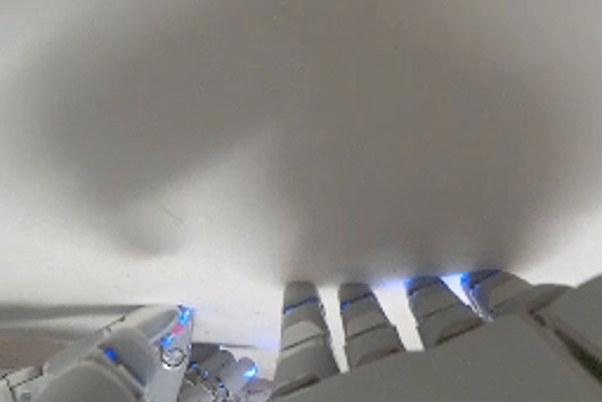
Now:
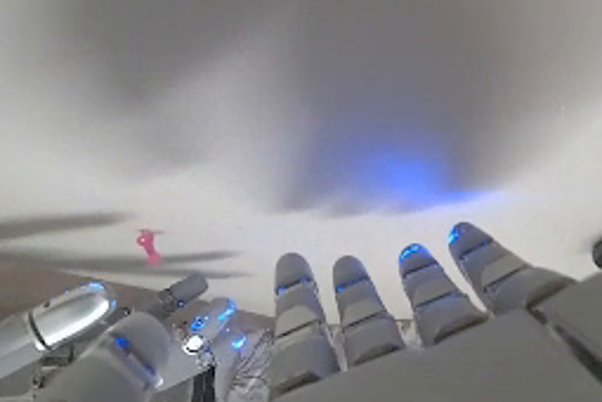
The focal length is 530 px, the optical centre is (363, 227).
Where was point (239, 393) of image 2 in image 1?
out of view
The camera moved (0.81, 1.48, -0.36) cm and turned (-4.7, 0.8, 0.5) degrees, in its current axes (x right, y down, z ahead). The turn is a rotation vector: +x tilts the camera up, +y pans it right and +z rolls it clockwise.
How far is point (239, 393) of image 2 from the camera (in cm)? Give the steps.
Match in image 1: out of view, so can't triangulate
Estimated depth ≈ 92.2 cm
